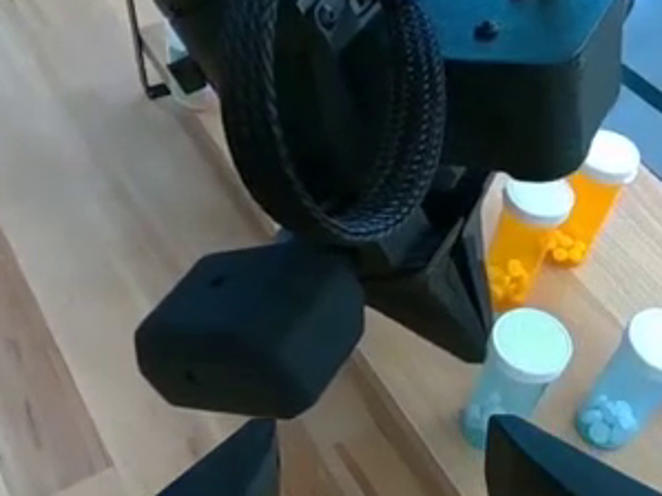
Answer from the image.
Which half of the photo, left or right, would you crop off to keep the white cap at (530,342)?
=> Left.
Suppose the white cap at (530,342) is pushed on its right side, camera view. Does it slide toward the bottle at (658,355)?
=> No.
